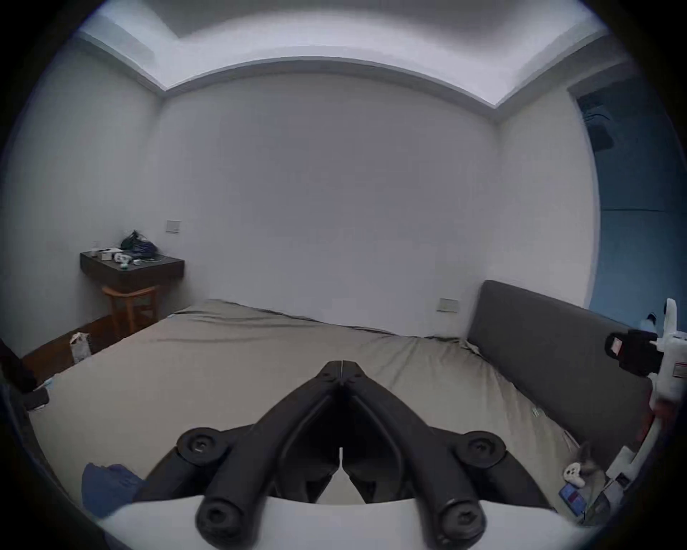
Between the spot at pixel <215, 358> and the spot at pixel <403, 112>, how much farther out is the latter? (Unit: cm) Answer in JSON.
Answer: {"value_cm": 42.7}
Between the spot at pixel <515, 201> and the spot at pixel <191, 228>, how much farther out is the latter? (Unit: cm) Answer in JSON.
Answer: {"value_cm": 21.9}
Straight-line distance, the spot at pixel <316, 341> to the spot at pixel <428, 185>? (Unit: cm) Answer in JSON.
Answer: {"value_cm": 120.6}
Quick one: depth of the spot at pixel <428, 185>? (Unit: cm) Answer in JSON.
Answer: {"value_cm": 120.1}
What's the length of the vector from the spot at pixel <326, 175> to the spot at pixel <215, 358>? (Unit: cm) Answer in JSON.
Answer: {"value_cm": 118.5}
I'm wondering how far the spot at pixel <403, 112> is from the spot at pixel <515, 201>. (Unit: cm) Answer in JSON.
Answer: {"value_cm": 101.2}
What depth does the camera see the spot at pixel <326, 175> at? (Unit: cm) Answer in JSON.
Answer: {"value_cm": 119.6}
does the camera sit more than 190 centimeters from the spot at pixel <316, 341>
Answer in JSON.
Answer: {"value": false}
